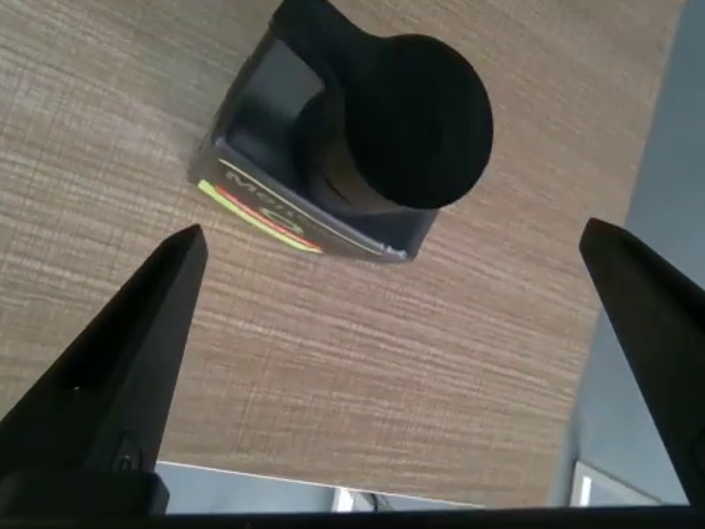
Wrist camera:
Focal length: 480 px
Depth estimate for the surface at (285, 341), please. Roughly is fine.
approximately 9 inches
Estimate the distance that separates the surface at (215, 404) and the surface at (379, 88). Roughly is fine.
approximately 7 inches
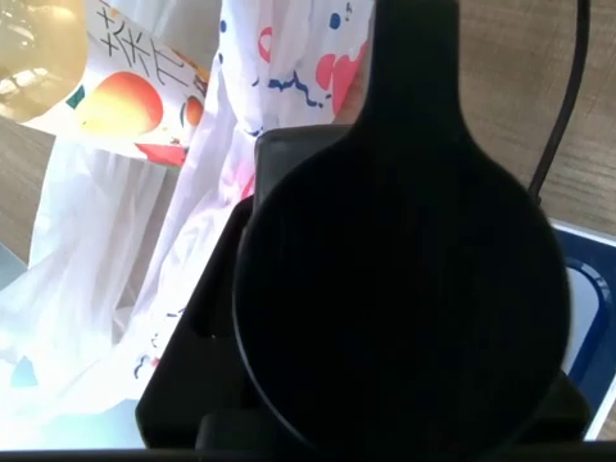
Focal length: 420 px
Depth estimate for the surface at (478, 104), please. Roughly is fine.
approximately 9 inches
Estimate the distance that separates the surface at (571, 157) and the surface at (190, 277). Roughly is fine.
approximately 8 inches
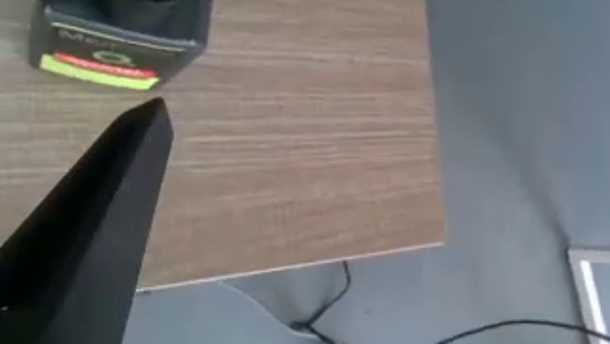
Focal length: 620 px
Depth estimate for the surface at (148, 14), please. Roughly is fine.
approximately 9 inches
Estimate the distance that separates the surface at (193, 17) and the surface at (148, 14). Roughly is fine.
approximately 1 inch
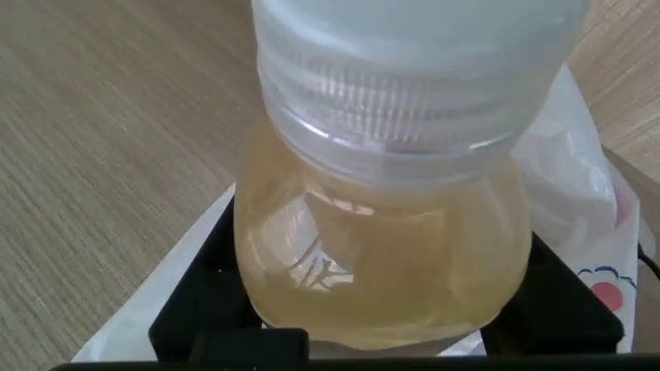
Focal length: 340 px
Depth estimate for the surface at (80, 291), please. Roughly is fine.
approximately 6 inches
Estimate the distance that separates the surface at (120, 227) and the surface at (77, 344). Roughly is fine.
approximately 2 inches
